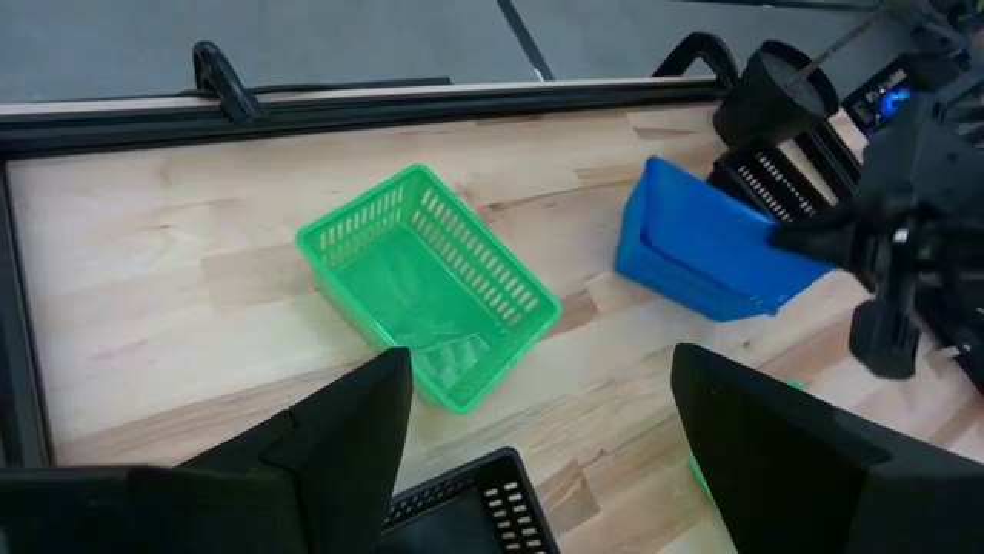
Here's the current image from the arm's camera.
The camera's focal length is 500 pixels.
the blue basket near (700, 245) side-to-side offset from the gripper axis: right 162 mm
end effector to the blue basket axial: 312 mm
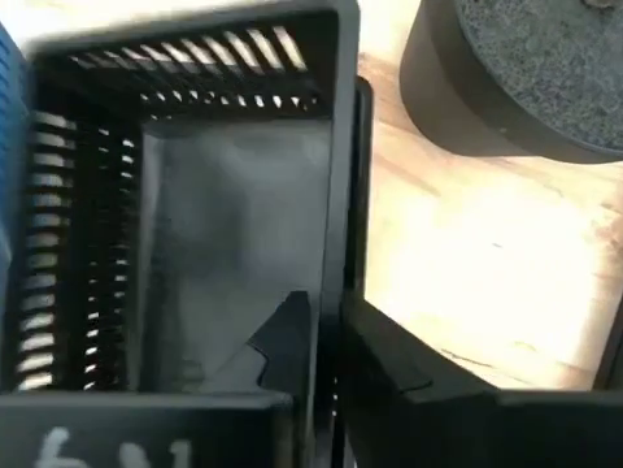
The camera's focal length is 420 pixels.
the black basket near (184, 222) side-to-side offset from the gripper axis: left 51 mm
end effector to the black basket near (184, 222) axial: 78 mm
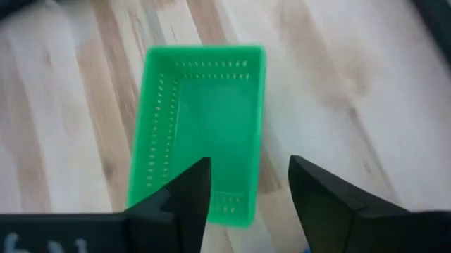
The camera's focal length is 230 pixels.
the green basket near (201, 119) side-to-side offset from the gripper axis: left 41 mm
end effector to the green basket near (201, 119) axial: 154 mm
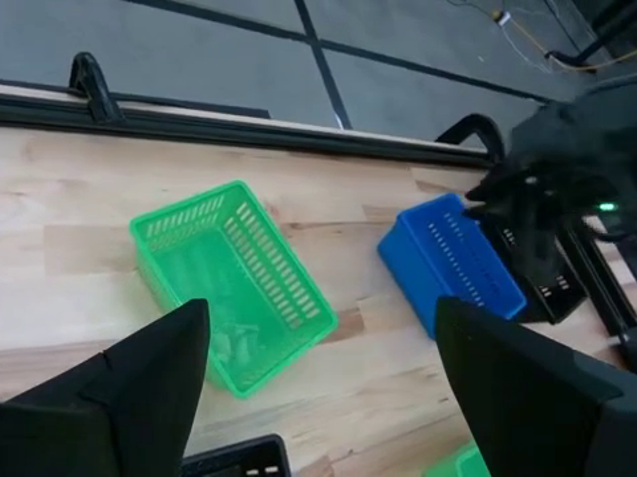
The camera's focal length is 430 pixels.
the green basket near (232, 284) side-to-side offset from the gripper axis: left 57 mm
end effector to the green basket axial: 259 mm
